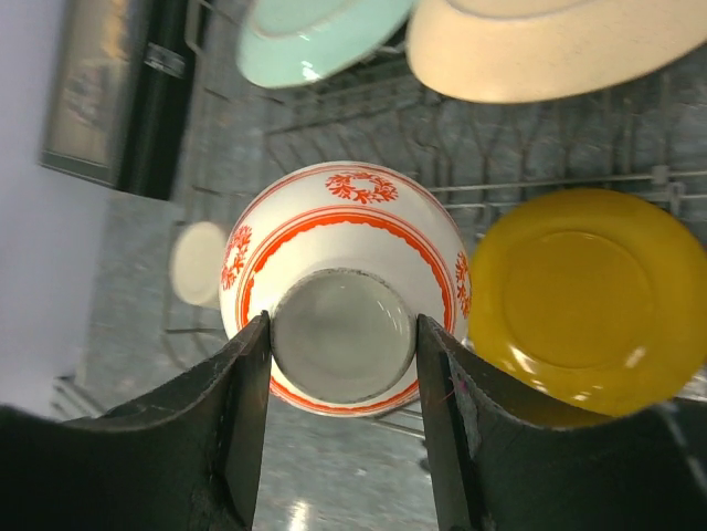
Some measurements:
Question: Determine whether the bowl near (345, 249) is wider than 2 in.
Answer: Yep.

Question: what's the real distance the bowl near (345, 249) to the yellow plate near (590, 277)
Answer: ~19.3 cm

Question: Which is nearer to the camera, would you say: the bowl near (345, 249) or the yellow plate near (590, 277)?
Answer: The bowl is the nearer one.

